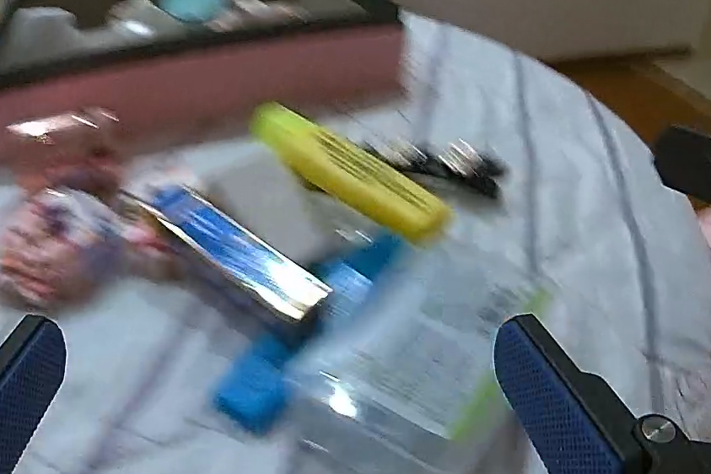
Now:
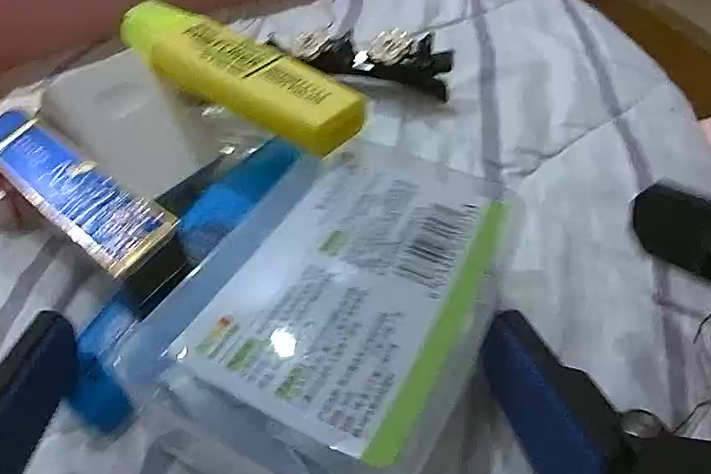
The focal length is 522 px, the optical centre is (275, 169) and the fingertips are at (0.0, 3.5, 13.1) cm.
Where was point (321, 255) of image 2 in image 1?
[423, 316]
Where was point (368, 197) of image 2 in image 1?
[451, 277]
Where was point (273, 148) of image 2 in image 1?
[376, 233]
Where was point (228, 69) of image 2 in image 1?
[353, 176]
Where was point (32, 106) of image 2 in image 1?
[191, 185]
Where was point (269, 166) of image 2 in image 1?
[377, 248]
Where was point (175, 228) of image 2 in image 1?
[329, 291]
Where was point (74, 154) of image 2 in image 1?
[239, 229]
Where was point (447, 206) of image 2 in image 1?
[503, 285]
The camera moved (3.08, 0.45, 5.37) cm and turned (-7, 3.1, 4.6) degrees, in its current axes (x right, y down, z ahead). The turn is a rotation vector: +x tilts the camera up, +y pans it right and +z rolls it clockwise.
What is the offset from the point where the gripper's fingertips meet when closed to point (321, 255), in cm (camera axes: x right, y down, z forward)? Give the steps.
Same point in image 1: (423, 316)
Lens distortion: too large to triangulate
Depth ~ 10.4 cm
Right of the camera = (x - centre x) * depth / focal length = (321 - 275) * 10.4 / 522 = 0.9 cm
Down from the camera = (y - centre y) * depth / focal length = (255 - 169) * 10.4 / 522 = 1.7 cm
Offset = (right, down, depth) - fingertips = (0.9, 1.7, 10.4) - (0.0, 3.5, 13.1) = (0.9, -1.8, -2.7) cm
Between the fingers? no
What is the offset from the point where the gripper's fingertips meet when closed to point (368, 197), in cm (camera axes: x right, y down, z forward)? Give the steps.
Same point in image 1: (451, 277)
Lens distortion: too large to triangulate
Depth ~ 11.6 cm
Right of the camera = (x - centre x) * depth / focal length = (368 - 275) * 11.6 / 522 = 2.1 cm
Down from the camera = (y - centre y) * depth / focal length = (197 - 169) * 11.6 / 522 = 0.6 cm
Offset = (right, down, depth) - fingertips = (2.1, 0.6, 11.6) - (0.0, 3.5, 13.1) = (2.1, -2.9, -1.5) cm
Between the fingers? no
